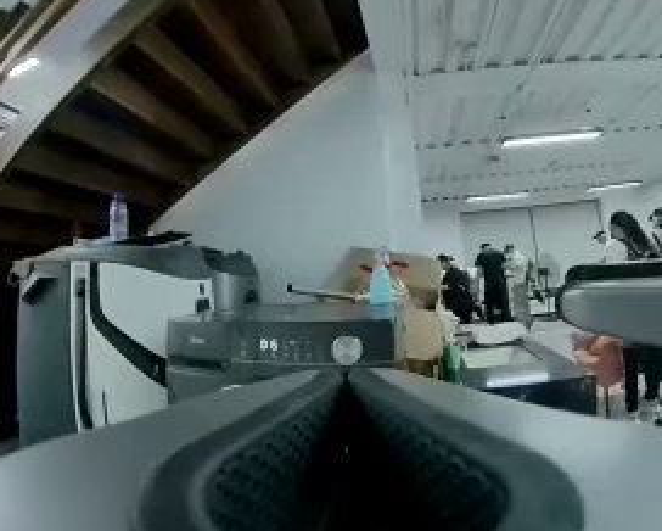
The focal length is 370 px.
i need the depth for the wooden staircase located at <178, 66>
Maybe 157.6 centimetres.
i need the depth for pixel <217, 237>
Maybe 245.9 centimetres.
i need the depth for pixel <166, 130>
Maybe 188.8 centimetres.
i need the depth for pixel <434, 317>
Maybe 148.0 centimetres.
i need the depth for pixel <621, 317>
Maybe 16.1 centimetres.
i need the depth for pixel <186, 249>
Maybe 134.1 centimetres.
